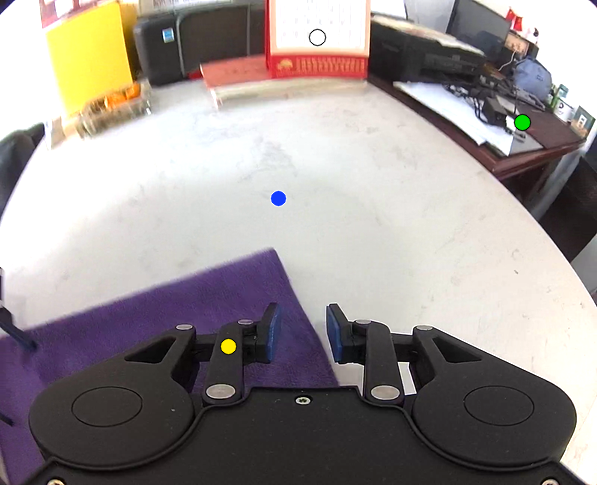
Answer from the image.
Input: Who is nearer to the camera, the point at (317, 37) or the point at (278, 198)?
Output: The point at (278, 198).
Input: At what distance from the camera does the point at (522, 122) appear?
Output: 58.1 cm.
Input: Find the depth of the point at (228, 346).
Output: 7.7 cm.
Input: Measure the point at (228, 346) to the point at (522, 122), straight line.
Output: 93.3 cm.
